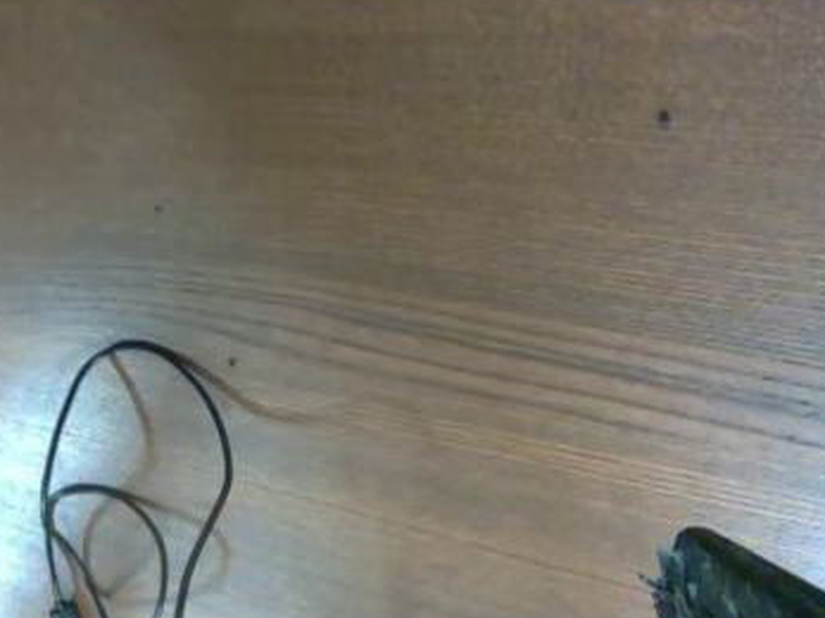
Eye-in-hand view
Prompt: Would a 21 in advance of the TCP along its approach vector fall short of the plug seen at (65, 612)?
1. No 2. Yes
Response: 1

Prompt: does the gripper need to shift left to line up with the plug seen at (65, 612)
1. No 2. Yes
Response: 2

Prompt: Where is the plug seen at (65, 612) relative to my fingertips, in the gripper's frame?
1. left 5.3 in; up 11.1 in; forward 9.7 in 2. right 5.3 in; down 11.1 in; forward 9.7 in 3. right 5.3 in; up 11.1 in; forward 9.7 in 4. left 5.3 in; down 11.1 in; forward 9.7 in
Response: 4

